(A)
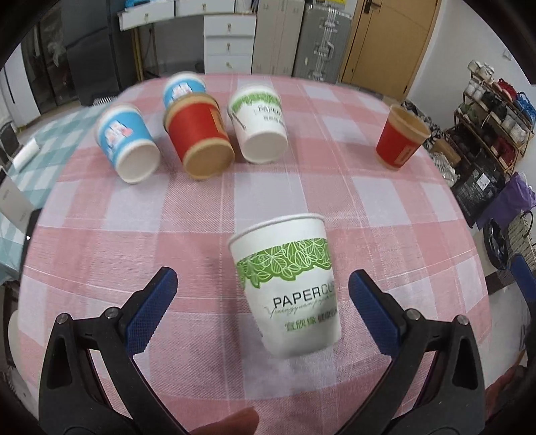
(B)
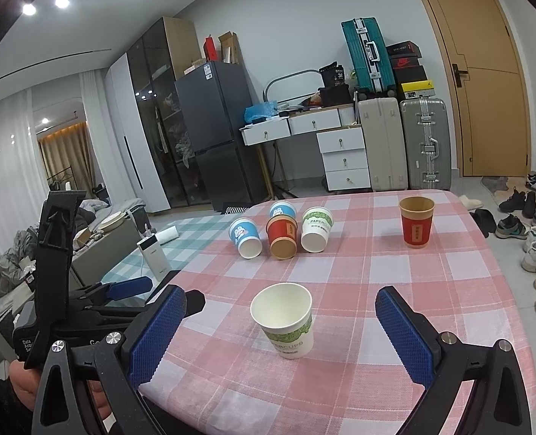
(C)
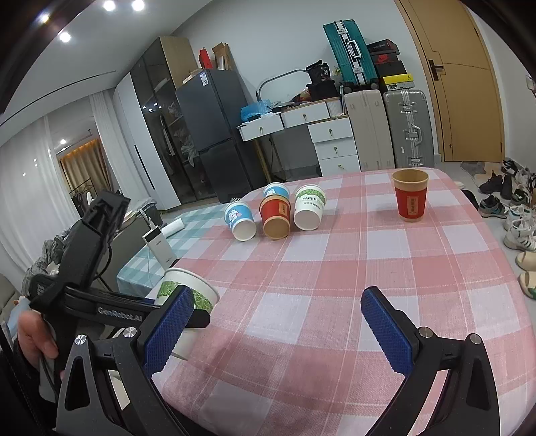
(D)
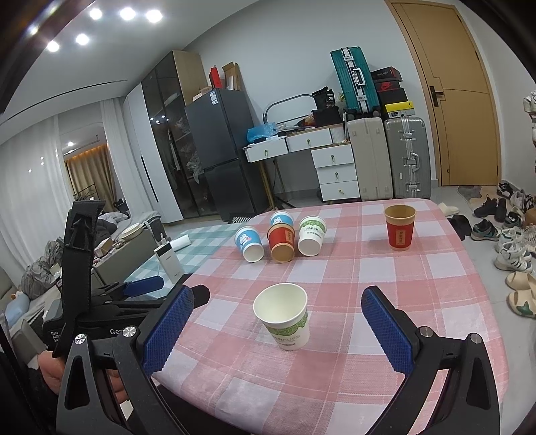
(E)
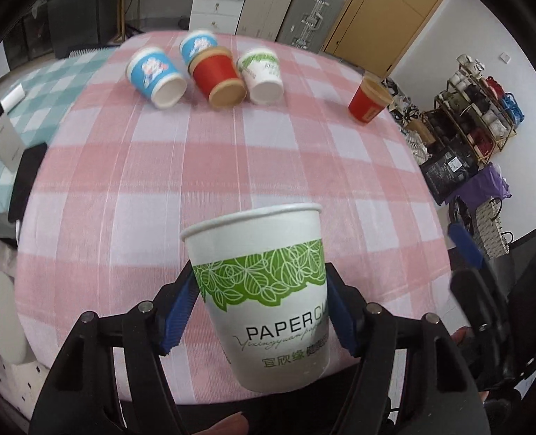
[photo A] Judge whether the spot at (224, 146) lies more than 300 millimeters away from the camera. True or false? false
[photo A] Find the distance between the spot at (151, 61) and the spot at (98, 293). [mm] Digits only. 2127
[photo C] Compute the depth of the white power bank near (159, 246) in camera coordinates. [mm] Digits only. 638
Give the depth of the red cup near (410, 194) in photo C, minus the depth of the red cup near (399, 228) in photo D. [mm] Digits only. -69
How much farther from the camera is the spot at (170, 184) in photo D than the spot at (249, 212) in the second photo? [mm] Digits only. 1793
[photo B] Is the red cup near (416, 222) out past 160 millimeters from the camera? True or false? true
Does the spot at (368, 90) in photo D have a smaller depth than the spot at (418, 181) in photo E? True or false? false
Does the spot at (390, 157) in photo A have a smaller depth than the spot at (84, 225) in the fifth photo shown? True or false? false
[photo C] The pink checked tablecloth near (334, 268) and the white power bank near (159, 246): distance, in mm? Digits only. 602
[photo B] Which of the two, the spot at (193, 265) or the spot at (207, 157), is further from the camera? spot at (207, 157)
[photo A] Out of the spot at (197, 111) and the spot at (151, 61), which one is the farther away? spot at (151, 61)
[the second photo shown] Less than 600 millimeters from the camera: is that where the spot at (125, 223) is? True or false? false
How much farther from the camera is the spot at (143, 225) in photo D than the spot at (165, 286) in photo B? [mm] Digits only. 518
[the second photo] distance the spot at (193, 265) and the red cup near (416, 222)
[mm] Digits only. 517
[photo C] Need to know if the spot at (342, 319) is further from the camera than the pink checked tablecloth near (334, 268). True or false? false
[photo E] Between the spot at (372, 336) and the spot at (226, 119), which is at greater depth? spot at (226, 119)
